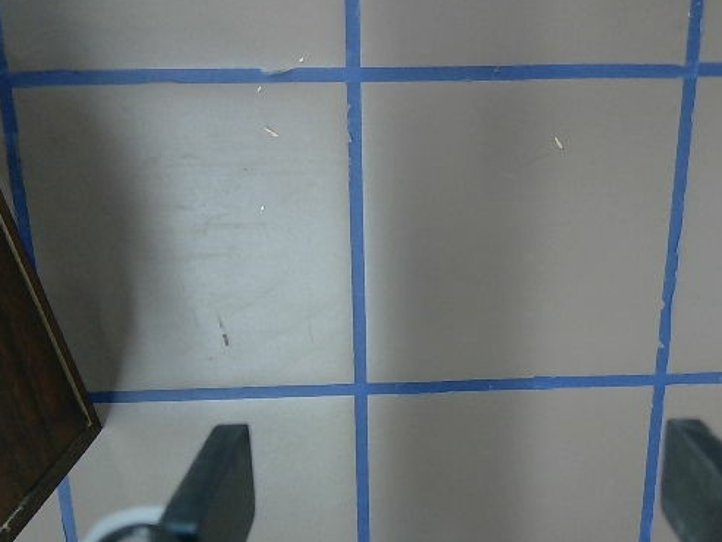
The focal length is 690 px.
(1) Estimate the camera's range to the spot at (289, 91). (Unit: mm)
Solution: 479
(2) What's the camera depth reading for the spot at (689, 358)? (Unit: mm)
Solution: 527
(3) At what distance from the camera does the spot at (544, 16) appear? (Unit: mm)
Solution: 463
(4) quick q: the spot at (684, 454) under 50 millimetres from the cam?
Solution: no
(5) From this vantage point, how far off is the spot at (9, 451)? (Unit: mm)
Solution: 430
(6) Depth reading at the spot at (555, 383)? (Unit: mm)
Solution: 533
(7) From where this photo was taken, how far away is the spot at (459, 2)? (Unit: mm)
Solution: 462
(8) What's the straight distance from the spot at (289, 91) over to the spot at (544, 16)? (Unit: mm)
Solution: 183
